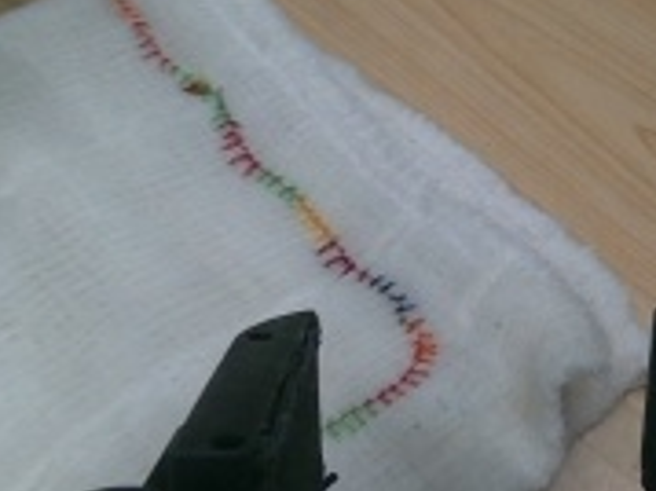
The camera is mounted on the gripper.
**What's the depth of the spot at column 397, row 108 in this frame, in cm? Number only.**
17.2

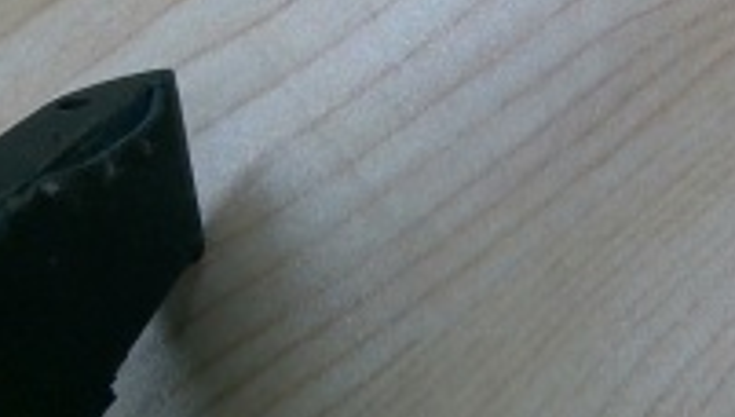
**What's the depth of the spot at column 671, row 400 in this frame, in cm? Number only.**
8.6

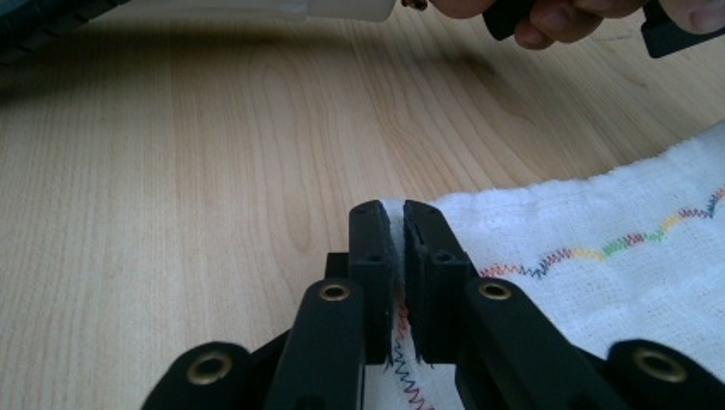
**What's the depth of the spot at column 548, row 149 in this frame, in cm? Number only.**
18.8

